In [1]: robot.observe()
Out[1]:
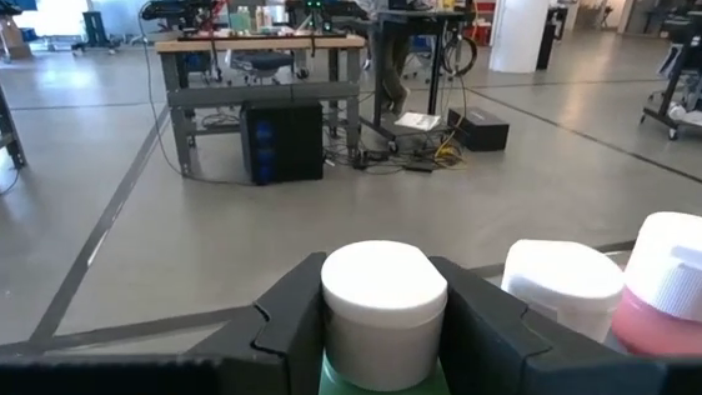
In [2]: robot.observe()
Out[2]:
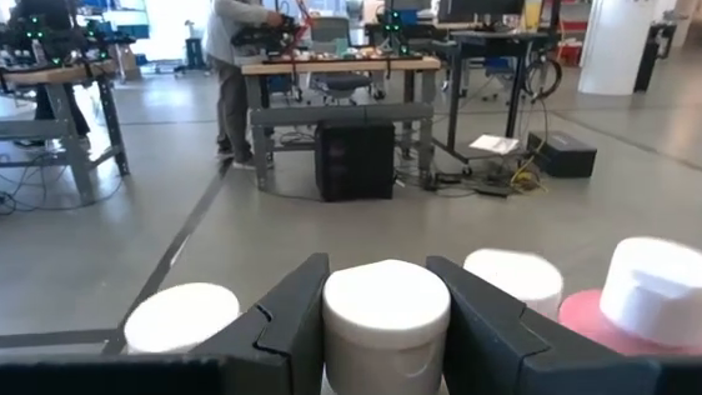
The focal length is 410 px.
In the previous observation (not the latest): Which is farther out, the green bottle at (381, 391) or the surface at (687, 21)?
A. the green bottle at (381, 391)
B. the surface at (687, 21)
B. the surface at (687, 21)
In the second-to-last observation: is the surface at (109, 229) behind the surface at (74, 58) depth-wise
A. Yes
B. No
B. No
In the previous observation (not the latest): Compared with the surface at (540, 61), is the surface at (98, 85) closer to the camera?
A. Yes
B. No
A. Yes
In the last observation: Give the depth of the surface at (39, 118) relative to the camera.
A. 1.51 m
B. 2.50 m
B. 2.50 m
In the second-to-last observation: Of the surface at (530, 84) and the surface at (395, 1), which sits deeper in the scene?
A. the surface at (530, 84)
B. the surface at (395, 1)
A. the surface at (530, 84)
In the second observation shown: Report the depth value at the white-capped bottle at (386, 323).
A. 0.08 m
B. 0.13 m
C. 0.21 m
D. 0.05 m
A. 0.08 m
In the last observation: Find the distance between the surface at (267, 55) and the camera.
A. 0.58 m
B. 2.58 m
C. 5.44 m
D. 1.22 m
B. 2.58 m
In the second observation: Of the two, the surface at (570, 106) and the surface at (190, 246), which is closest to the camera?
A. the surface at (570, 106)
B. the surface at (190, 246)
B. the surface at (190, 246)
